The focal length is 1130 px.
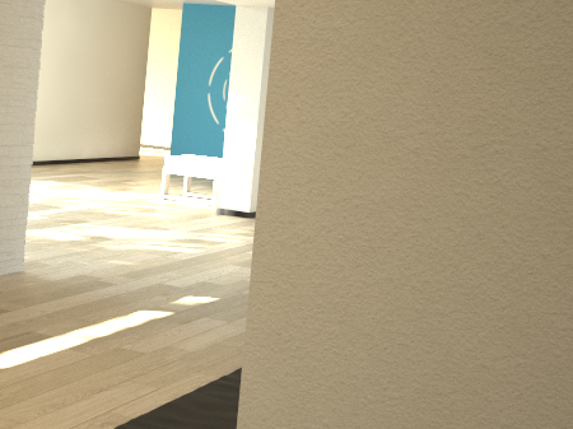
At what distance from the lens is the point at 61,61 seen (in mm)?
13925

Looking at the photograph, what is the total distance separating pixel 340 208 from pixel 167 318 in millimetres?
3800

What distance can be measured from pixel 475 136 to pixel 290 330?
0.51 metres

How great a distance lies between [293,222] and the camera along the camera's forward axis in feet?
7.15

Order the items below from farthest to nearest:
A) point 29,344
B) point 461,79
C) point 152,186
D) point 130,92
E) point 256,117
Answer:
point 130,92 → point 152,186 → point 256,117 → point 29,344 → point 461,79

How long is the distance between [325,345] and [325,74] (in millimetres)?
510

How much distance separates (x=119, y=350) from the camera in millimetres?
5069

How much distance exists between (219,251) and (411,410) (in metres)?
6.21

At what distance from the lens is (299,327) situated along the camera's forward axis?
7.18 ft

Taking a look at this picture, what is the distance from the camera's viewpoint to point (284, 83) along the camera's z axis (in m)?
2.16

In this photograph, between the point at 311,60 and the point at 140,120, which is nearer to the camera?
the point at 311,60

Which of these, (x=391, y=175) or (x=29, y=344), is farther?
(x=29, y=344)

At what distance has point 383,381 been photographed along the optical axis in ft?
7.01

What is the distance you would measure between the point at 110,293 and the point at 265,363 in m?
4.21

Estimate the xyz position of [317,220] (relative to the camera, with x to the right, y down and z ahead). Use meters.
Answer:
(0.06, 0.01, 2.16)

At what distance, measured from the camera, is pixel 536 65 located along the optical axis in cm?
200

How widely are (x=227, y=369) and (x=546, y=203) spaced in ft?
10.2

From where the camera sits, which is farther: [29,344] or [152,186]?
[152,186]

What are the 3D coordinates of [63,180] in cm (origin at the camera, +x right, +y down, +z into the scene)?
(-245, -37, 1227)

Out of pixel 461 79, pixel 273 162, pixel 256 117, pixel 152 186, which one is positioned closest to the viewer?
pixel 461 79

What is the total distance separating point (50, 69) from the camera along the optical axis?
1370 cm

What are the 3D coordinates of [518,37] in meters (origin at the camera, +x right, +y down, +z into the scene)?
(0.40, -0.31, 2.00)

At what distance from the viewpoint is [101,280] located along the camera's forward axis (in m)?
6.67
